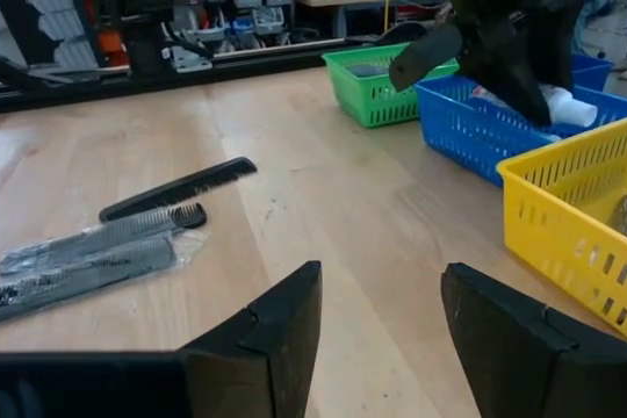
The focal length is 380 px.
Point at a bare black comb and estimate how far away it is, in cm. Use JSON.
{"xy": [220, 174], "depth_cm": 33.1}
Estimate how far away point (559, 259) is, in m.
0.200
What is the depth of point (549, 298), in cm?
21.3
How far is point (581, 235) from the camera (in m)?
0.177
